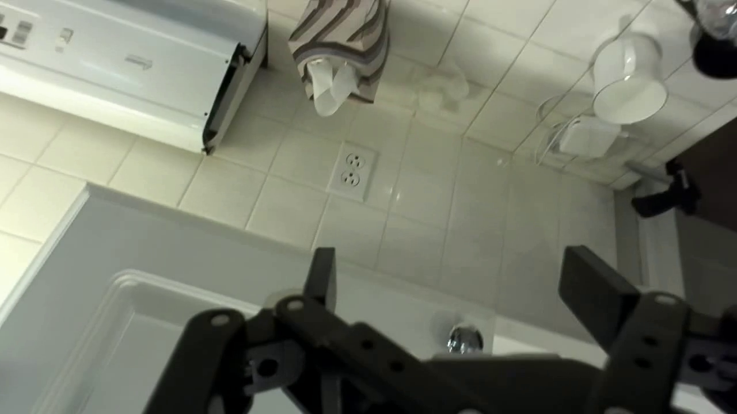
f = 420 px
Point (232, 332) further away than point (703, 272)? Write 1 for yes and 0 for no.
0
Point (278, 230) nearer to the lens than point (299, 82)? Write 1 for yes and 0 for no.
1
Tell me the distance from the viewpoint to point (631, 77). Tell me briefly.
Somewhere near 55.9 cm.
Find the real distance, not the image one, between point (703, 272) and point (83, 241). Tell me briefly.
About 109.4 cm apart.
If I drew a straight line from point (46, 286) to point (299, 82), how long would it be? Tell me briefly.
58.6 cm
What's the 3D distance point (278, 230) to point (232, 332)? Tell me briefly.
Straight line: 58.6 cm.
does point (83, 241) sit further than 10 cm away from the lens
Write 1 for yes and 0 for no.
1
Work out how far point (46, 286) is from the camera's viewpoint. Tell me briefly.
About 28.2 cm.
